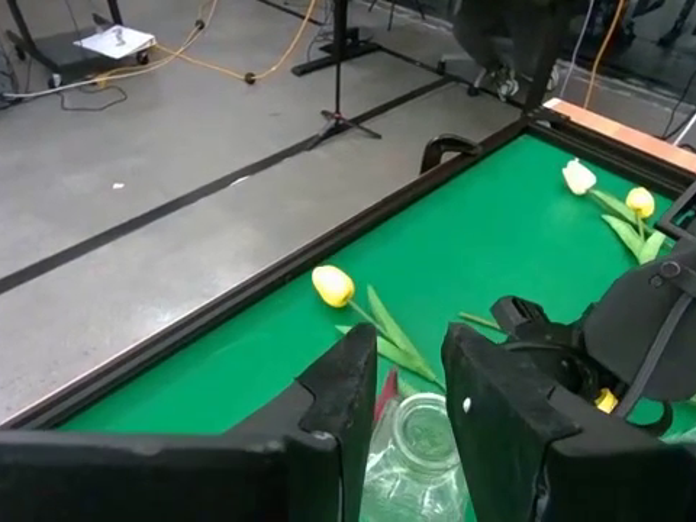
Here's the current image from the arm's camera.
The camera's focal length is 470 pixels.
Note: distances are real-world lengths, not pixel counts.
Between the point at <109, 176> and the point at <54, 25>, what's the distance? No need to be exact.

Approximately 143 centimeters.

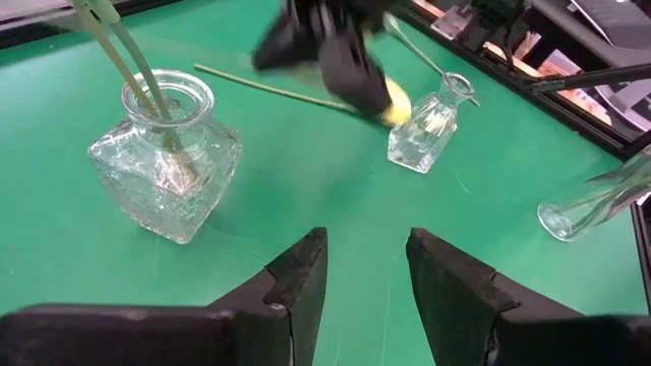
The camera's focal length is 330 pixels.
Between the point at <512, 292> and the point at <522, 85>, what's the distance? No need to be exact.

Approximately 67 centimeters.

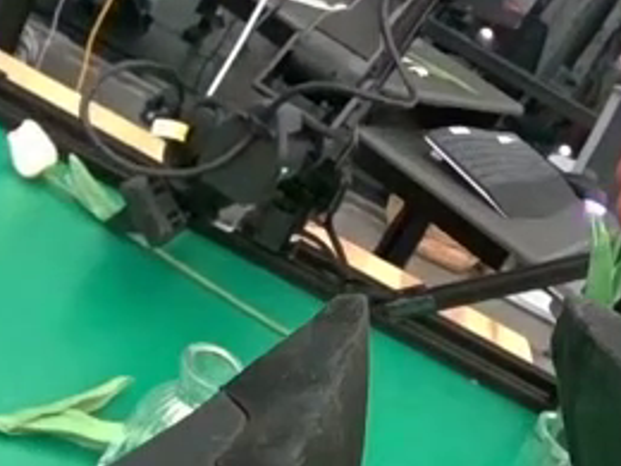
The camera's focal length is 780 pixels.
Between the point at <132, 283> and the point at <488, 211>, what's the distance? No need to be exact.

Approximately 60 centimeters.

